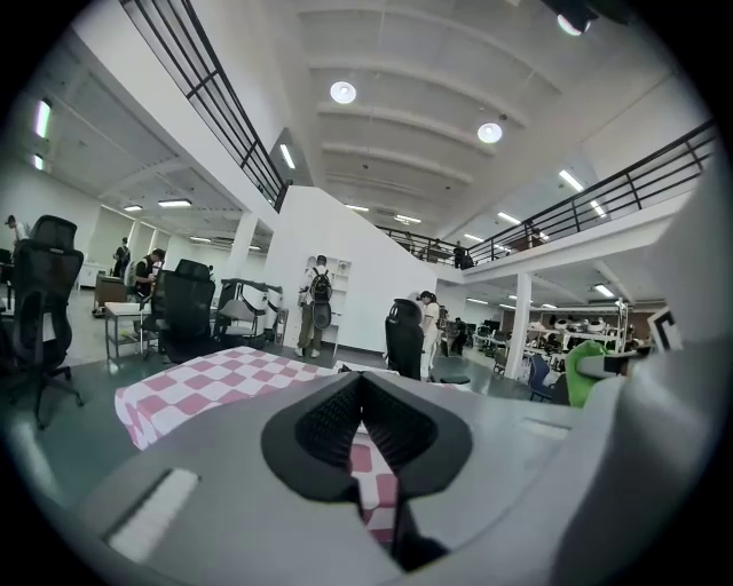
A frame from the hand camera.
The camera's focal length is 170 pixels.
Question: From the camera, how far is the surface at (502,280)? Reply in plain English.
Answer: Close to 426 cm.

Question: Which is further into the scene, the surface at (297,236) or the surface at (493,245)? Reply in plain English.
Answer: The surface at (493,245), I'd say.

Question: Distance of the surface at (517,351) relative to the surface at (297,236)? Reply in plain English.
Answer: I'd say 543 cm.

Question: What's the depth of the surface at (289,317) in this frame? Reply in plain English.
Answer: 302 cm or so.

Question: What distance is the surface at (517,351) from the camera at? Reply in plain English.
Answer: It's about 280 cm away.

